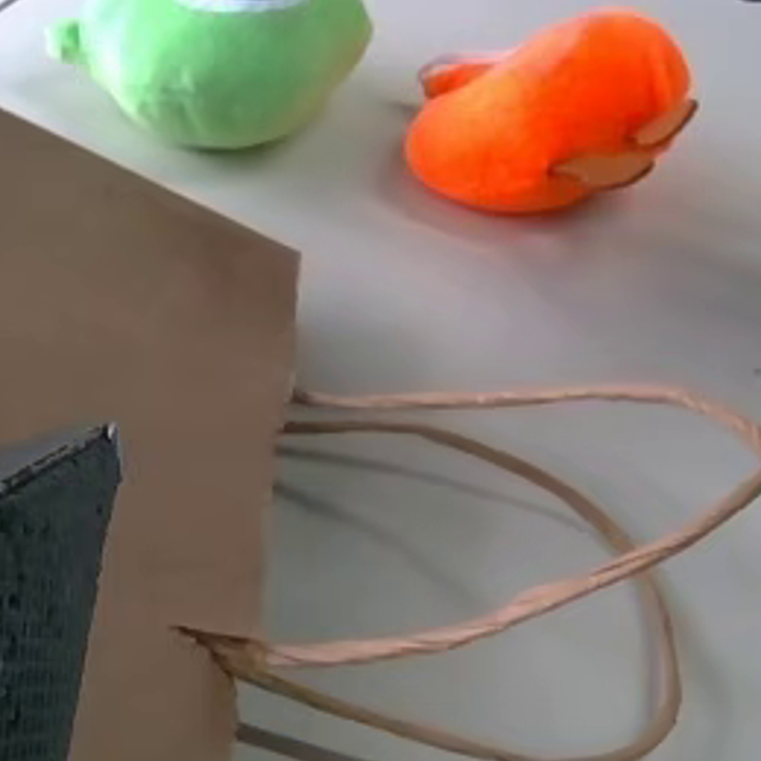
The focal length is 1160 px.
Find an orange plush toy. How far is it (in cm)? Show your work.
Location: (560, 121)
Edges: (409, 164), (688, 75)
Size in pixels = sqrt((688 - 409)**2 + (164 - 75)**2) = 293 px
Actual size ~ 9.1 cm
Distance = focal length * actual size / size in pixels = 1160 * 9.1 / 293 = 36.0 cm
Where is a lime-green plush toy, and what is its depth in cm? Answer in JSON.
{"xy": [220, 48], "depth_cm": 33.6}
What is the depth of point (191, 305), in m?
0.258
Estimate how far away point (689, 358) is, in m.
0.321
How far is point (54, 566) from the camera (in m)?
0.085
